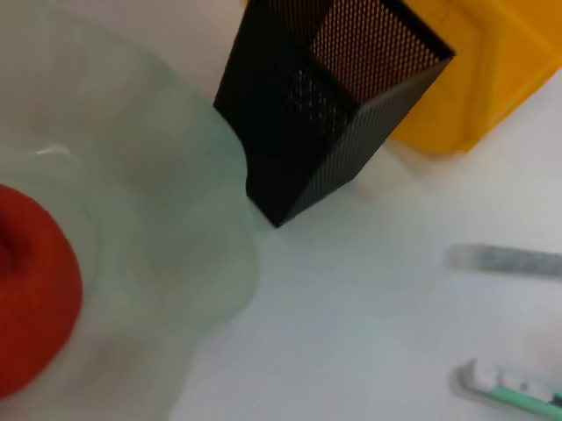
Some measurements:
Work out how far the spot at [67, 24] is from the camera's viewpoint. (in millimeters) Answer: about 259mm
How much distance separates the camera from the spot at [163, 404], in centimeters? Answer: about 23.9cm
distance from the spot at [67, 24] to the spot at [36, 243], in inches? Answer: about 4.5in
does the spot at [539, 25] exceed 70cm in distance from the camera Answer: no
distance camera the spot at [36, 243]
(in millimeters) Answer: about 208mm
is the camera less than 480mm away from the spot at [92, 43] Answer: yes
